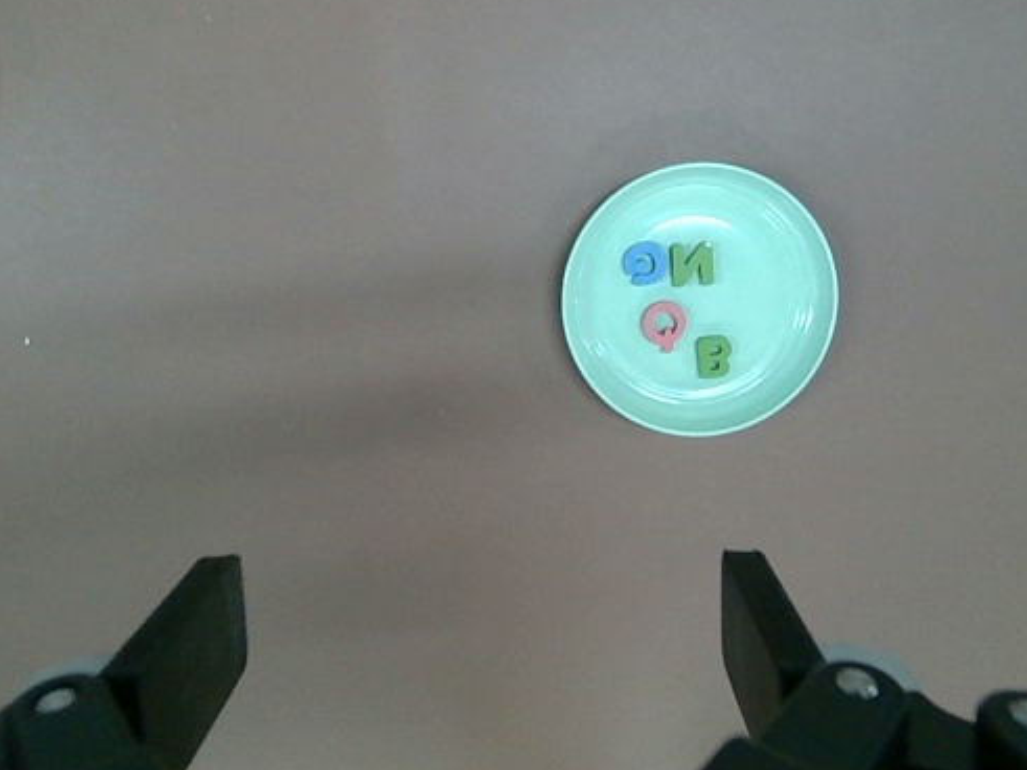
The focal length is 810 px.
Prompt: Test: the pale mint green plate width greater than 30 centimeters?
(a) Yes
(b) No
Response: (b) No

Prompt: How far is the pale mint green plate from me, looking through this camera?
(a) 32 centimeters
(b) 59 centimeters
Response: (b) 59 centimeters

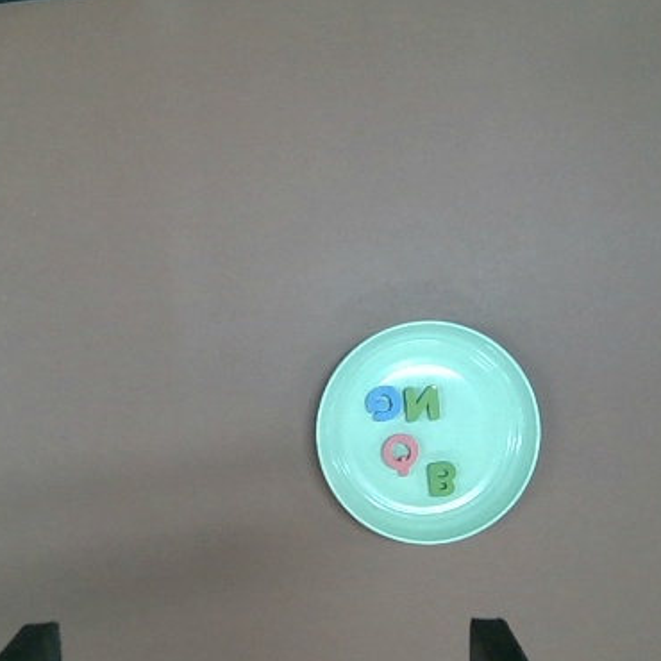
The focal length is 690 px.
Prompt: How far is the pale mint green plate from me, looking through this camera?
(a) 40 centimeters
(b) 63 centimeters
Response: (b) 63 centimeters

